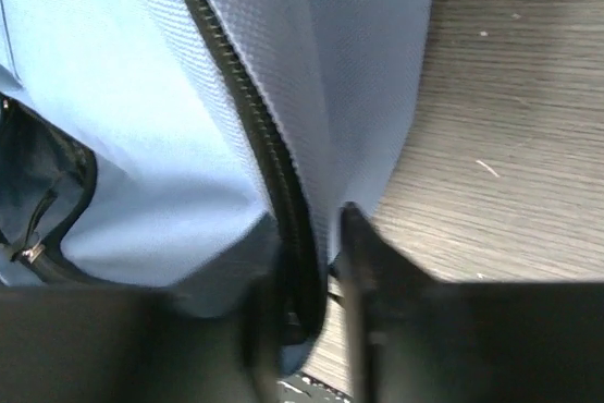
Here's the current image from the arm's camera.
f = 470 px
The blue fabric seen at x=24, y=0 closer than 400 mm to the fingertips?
yep
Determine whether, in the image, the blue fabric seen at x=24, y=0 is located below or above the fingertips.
above
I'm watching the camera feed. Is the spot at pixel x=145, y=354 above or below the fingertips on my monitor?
below
